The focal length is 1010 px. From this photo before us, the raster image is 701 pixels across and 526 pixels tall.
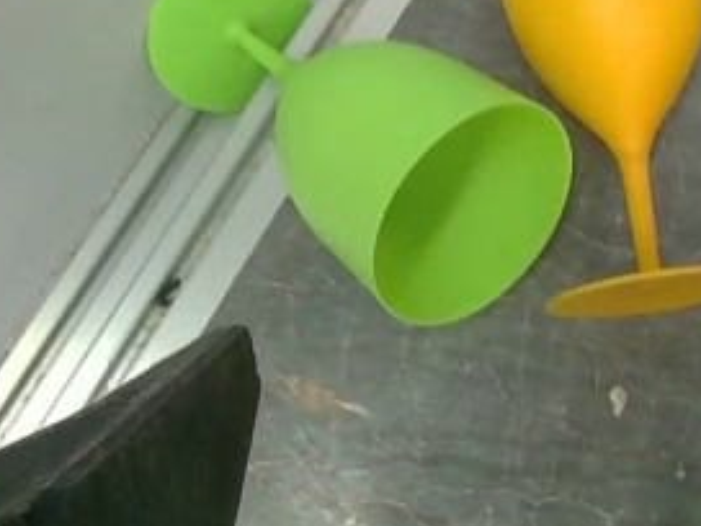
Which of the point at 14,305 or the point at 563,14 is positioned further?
the point at 14,305

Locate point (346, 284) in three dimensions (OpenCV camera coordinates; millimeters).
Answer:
(0, 8, 389)

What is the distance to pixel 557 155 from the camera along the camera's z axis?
338 mm

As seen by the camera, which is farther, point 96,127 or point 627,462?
point 96,127

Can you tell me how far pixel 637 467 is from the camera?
0.362m

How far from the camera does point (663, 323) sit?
14.67 inches

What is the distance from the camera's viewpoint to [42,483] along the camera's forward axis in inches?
3.72

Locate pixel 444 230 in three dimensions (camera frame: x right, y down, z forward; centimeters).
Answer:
(3.6, -1.2, 37.5)

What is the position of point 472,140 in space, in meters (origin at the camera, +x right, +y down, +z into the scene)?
(0.046, -0.045, 0.370)

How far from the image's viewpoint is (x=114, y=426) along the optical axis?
10.9 cm

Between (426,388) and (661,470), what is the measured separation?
9.2cm

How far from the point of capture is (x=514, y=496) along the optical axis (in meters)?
0.364

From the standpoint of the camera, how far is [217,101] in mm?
440

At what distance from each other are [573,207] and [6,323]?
235 millimetres

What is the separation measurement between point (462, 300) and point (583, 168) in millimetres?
81

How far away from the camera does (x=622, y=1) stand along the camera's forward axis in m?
0.335

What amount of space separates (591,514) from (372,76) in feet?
0.572

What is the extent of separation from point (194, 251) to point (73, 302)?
5.9 cm

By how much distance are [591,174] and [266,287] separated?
0.436 ft

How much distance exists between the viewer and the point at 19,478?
96 millimetres
